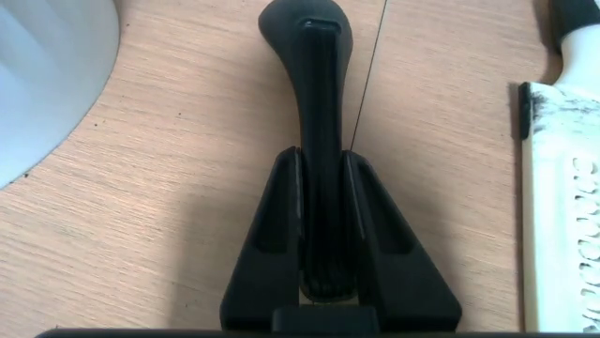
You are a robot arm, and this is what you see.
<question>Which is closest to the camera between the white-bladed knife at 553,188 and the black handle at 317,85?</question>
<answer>The black handle.</answer>
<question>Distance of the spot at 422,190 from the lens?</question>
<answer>0.151 meters.</answer>
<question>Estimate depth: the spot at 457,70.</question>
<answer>0.166 meters.</answer>
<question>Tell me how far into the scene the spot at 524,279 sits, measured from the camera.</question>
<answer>0.139 meters.</answer>
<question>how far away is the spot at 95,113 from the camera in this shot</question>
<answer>0.154 meters.</answer>
